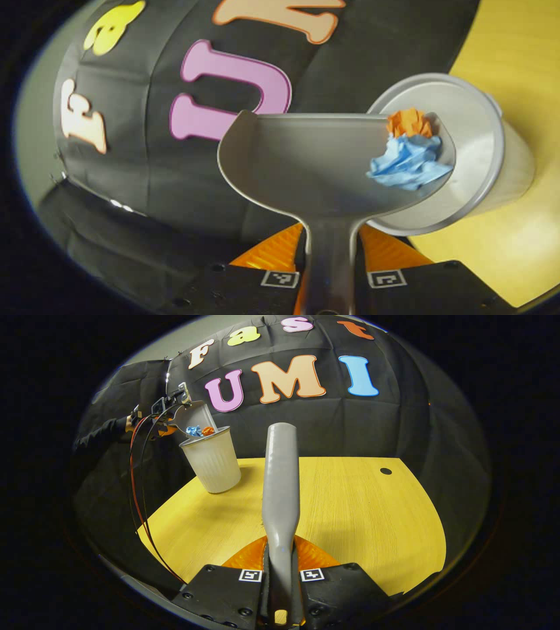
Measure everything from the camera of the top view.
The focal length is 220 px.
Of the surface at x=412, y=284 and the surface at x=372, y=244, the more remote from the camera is the surface at x=372, y=244.
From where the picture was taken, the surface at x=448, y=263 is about 0.058 metres away.
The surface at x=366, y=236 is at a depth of 0.105 metres.
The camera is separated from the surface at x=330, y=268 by 0.082 metres.
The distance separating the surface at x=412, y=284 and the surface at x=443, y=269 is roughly 0.016 metres.
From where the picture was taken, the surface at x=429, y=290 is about 0.048 metres away.
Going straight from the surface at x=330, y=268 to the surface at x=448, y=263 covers 0.051 metres.
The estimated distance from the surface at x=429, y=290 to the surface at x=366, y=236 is 0.057 metres.
